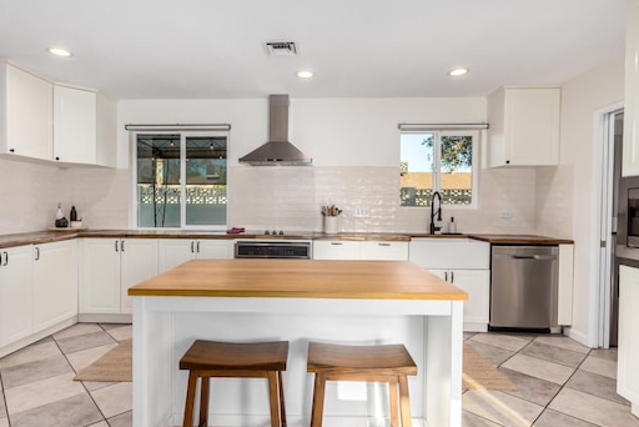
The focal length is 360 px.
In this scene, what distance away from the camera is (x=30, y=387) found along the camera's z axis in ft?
7.86

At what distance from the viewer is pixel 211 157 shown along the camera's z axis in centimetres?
435

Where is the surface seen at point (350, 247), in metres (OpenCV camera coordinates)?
(0.31, 0.35, 3.77)

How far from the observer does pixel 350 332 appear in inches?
76.5

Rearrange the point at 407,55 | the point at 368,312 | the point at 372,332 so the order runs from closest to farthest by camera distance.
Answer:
the point at 368,312 → the point at 372,332 → the point at 407,55

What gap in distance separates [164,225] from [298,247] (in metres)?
1.88

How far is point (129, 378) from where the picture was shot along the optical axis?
8.37ft

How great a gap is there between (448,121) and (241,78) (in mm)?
2457

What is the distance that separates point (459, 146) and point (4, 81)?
4689 millimetres

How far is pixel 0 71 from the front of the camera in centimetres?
289

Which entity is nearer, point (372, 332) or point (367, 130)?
point (372, 332)

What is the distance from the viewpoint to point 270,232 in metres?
4.14

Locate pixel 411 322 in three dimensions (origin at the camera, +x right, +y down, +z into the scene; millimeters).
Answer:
(483, 582, 1965)

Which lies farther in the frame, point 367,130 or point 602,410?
point 367,130

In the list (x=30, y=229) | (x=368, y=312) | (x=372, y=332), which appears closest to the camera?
(x=368, y=312)

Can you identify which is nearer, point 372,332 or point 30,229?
point 372,332

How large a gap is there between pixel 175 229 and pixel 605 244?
4463 mm

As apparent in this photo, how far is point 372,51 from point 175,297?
7.85 ft

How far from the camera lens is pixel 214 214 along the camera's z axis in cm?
438

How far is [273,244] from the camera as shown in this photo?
12.1 feet

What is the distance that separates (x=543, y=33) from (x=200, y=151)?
11.8 ft

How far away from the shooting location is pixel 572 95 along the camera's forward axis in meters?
3.66

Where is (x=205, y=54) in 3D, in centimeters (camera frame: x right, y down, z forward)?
(-96, -132, 286)
